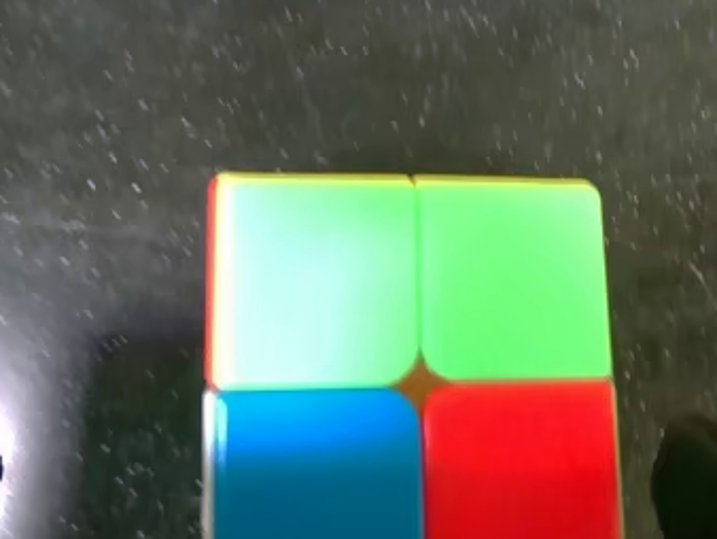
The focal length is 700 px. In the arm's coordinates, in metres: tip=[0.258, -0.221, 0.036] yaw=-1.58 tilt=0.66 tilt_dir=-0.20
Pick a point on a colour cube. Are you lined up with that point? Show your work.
Colour cube: pixel (408, 380)
Where the gripper would land if lowered vertically: (329, 419)
Offset right in the picture ≈ 0.007 m
Offset up in the picture ≈ 0.007 m
Picture right, in the arm's axes = (cos(yaw), sin(yaw)) = (cos(-1.58), sin(-1.58)) = (-0.009, -1.000)
Picture up, in the arm's axes = (-sin(yaw), cos(yaw)) = (1.000, -0.009)
Move = offset right × picture right + offset up × picture up = 0.007 × (-0.009, -1.000) + 0.007 × (1.000, -0.009) = (0.007, -0.007) m
New position = tip + move = (0.258, -0.221) + (0.007, -0.007) = (0.265, -0.228) m
Distance to move = √(0.007² + (-0.007)²) = 0.010 m
Lined up (within 0.02 m)? 0.010 < 0.02, so yes
